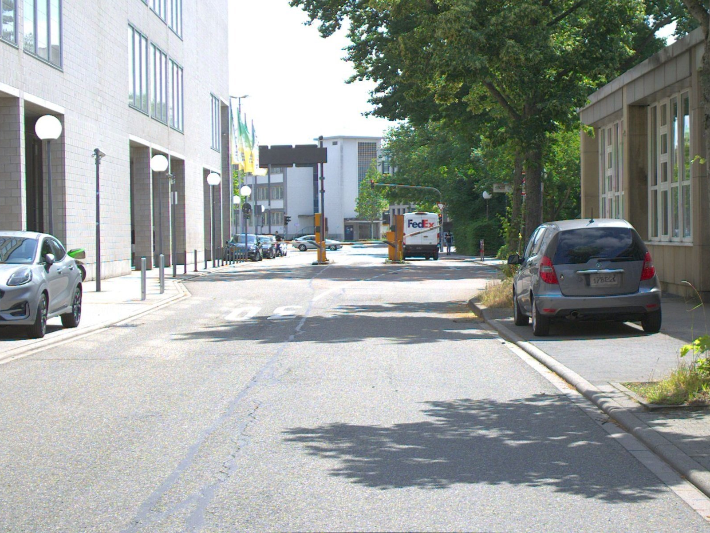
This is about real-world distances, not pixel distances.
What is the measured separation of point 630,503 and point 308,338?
13139 mm

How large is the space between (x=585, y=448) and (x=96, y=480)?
3443mm

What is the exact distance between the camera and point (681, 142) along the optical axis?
32.6m

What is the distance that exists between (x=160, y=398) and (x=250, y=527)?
6166 millimetres

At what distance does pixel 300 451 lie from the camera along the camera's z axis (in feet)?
34.4

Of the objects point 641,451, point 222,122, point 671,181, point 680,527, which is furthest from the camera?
point 222,122

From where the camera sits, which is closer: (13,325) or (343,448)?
(343,448)

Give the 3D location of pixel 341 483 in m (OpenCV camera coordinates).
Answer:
(-0.08, 1.30, 9.20)

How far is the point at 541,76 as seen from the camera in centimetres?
2597

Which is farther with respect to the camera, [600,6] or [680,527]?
[600,6]

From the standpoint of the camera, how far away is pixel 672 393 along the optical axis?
13.1 meters

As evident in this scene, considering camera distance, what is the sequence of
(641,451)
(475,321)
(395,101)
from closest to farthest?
(641,451), (475,321), (395,101)

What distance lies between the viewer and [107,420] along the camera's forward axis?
12.3 m

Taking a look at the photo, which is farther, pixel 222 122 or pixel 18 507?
pixel 222 122

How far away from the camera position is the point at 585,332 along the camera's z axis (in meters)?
21.6

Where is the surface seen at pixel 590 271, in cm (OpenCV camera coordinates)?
(319, 7, 2051)

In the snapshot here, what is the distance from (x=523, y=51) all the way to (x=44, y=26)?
751 inches

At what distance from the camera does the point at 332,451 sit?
34.3ft

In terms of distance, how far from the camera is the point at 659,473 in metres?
9.54

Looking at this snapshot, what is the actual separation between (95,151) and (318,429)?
114 feet

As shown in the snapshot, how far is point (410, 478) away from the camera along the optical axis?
945 cm

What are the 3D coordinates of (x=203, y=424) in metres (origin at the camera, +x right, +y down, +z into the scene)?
(-1.19, 1.23, 11.97)

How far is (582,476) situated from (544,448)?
121cm
